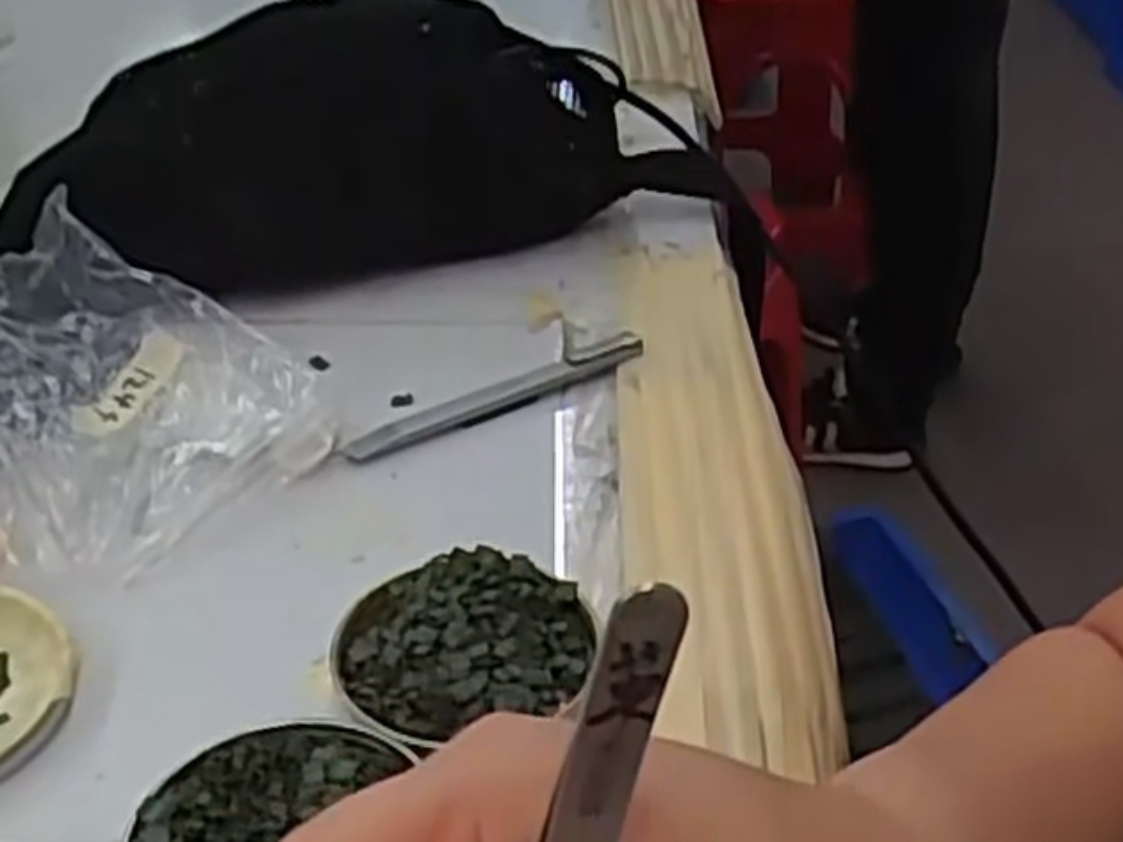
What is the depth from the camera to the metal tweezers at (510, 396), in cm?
49.1
